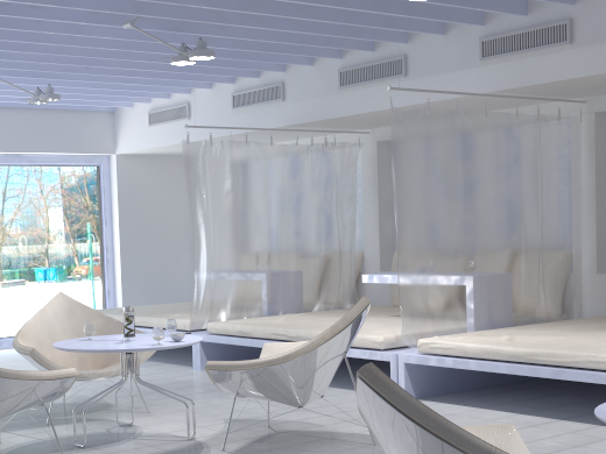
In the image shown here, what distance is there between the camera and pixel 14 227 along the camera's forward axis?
39.8ft

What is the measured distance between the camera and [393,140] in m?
6.63

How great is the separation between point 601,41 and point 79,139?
19.1 ft

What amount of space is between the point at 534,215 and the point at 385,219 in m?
2.21

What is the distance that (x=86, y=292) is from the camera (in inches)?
503

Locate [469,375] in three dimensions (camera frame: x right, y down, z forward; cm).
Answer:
(110, 99, 699)

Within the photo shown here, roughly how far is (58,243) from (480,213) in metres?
6.82

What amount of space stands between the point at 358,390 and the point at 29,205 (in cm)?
1021

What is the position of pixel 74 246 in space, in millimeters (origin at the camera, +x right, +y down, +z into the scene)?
(-2846, 232, 12674)

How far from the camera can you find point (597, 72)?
674cm

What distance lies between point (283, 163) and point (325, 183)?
0.47 m

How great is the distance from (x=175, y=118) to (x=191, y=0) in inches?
160

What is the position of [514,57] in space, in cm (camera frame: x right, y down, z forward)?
(139, -112, 719)

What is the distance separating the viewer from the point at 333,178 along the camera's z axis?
9268 millimetres

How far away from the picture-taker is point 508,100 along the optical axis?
7.92 meters

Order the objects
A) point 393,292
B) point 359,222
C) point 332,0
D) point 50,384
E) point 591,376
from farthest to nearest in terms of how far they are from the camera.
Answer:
1. point 359,222
2. point 393,292
3. point 332,0
4. point 591,376
5. point 50,384

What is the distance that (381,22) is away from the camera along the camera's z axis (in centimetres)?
722

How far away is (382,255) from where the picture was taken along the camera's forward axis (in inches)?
377

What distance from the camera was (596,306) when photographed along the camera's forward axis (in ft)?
25.9

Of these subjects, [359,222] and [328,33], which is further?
[359,222]

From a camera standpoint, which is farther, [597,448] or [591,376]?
[591,376]

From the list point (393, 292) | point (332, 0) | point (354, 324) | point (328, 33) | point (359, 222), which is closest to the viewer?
point (354, 324)

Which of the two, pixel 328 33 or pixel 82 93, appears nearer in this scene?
pixel 328 33
